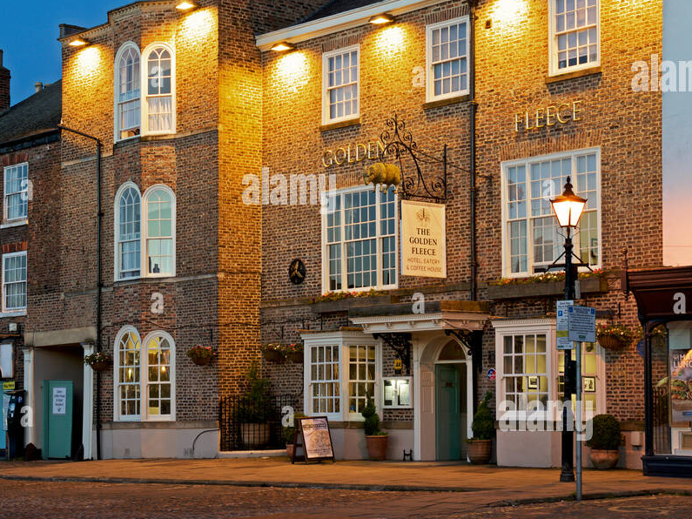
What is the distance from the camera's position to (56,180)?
35.2 meters

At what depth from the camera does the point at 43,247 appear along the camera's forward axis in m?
35.4

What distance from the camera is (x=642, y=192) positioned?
77.9ft

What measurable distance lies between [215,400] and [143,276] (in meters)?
3.63

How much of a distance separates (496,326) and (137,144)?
1069 centimetres

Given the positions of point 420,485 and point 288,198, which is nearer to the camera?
point 420,485

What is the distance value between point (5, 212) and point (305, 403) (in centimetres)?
1231

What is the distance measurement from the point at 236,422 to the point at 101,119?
8.64 m

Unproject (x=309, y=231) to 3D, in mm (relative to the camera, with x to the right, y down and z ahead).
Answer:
(-822, -636, 29954)

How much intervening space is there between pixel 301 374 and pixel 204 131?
604cm

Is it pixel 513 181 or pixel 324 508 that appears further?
pixel 513 181

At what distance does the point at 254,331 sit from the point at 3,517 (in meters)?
13.7

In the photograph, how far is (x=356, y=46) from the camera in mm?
29303

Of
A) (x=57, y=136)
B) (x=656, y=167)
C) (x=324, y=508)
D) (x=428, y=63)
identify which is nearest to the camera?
(x=324, y=508)

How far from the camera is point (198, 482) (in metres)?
23.6

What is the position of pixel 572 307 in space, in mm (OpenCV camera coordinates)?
(3054, 651, 18181)

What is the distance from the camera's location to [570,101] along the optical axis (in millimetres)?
25177

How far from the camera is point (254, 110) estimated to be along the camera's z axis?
31213mm

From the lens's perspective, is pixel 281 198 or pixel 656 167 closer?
pixel 656 167

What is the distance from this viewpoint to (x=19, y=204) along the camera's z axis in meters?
36.4

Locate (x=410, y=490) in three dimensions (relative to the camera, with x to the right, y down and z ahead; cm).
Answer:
(98, 352, 2044)

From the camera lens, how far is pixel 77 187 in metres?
33.7

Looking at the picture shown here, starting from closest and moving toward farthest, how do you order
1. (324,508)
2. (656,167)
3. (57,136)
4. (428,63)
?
1. (324,508)
2. (656,167)
3. (428,63)
4. (57,136)
